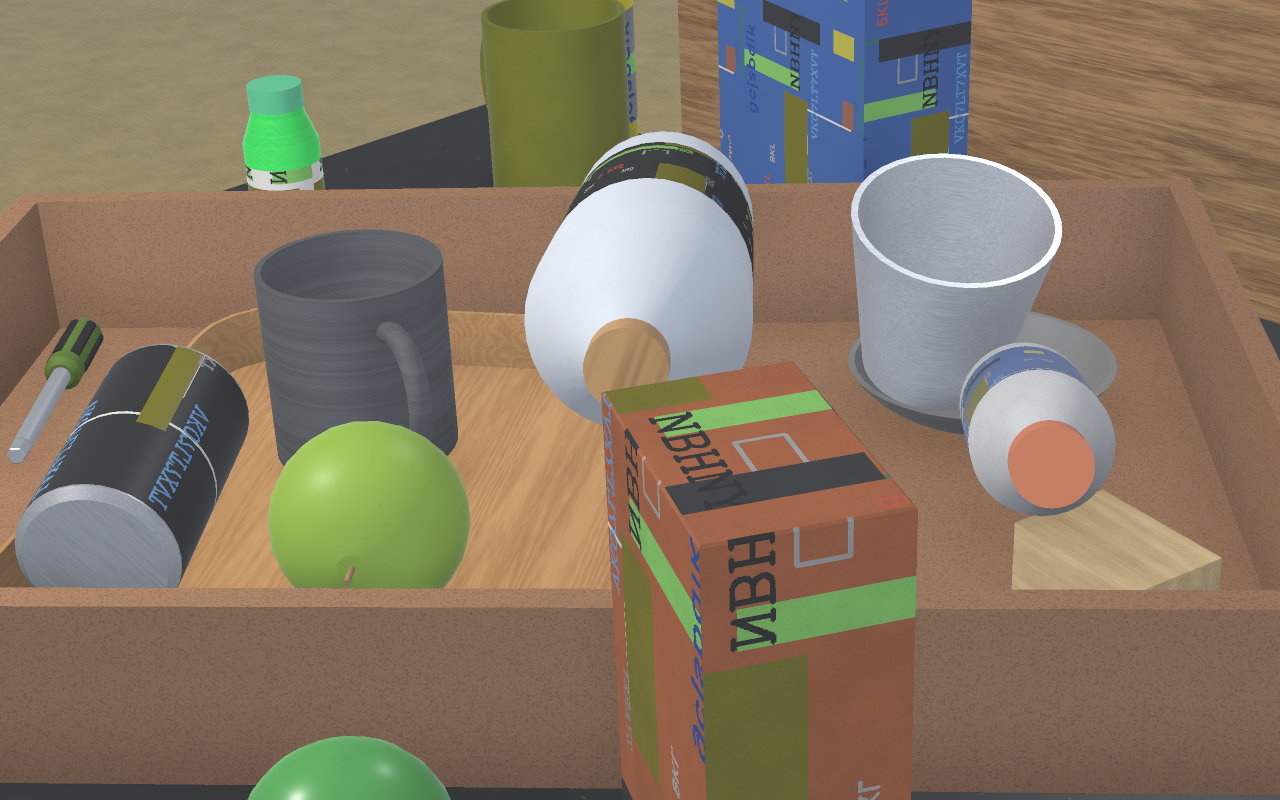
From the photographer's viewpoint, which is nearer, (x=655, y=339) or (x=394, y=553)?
(x=655, y=339)

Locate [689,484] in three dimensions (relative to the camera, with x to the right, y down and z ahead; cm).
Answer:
(1.3, 2.3, 55.6)

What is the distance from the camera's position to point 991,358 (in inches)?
33.70

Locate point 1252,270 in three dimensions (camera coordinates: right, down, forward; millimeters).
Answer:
(375, -79, 1251)

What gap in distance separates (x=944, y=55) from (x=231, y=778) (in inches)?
21.29

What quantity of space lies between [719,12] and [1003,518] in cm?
40.2

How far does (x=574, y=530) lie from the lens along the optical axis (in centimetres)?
86.9

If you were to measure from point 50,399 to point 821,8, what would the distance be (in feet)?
1.420

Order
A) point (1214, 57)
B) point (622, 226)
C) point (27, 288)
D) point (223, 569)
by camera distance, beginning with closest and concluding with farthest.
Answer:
point (622, 226), point (223, 569), point (27, 288), point (1214, 57)

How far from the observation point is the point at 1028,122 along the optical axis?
1335 mm

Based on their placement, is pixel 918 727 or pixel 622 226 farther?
pixel 622 226

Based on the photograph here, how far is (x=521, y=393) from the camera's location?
3.246 feet

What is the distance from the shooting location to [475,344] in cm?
101.4

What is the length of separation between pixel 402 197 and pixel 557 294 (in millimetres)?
301

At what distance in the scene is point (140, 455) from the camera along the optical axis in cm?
80.8

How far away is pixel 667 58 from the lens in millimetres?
3557

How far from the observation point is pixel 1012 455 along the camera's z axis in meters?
0.729
